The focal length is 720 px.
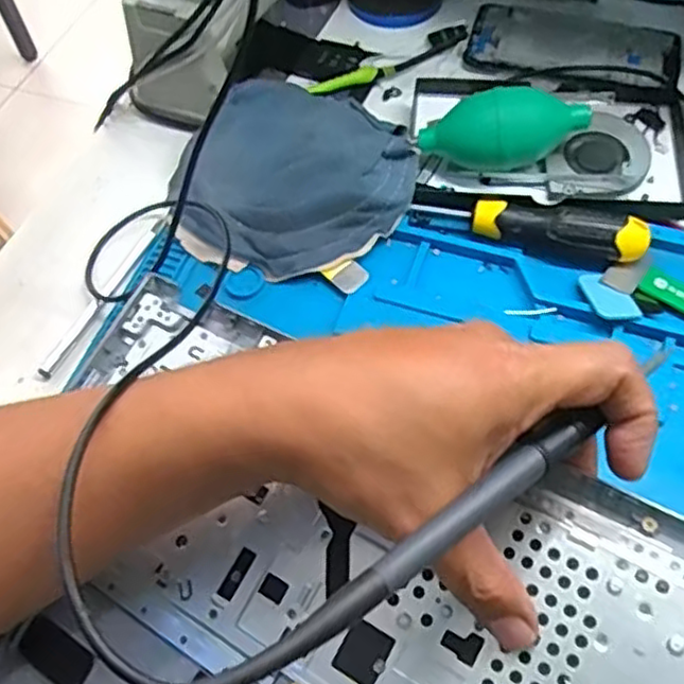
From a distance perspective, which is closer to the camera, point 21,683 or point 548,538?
point 548,538

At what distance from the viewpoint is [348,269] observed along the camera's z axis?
0.45 meters

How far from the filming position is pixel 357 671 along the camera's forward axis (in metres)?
0.30

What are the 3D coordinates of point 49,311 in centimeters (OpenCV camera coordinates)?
(-18.9, -2.0, 46.8)

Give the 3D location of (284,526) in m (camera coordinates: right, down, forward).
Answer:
(-0.026, 0.085, 0.332)

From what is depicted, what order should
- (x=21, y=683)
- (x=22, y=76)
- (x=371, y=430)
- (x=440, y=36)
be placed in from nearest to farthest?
(x=371, y=430) < (x=21, y=683) < (x=440, y=36) < (x=22, y=76)

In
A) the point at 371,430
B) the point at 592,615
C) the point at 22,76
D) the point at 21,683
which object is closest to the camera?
the point at 371,430

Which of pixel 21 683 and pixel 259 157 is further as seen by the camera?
pixel 259 157

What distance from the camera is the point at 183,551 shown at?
13.37 inches

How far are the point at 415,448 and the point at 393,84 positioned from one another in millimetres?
369

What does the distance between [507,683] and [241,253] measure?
287 mm

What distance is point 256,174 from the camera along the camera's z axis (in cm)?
47.3

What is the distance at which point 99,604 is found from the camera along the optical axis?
340 mm

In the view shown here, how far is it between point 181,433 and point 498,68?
1.341ft

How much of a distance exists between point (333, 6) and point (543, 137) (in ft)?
0.82

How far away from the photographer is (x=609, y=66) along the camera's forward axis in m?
0.54

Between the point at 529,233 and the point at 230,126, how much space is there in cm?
21.0

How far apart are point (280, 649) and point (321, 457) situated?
6.6 centimetres

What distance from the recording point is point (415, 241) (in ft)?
1.52

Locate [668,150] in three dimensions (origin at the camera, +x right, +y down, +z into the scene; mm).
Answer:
(221, -130, 483)

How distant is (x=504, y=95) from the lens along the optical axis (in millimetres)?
436

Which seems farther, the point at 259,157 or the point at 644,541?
the point at 259,157

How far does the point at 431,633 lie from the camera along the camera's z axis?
29.5cm
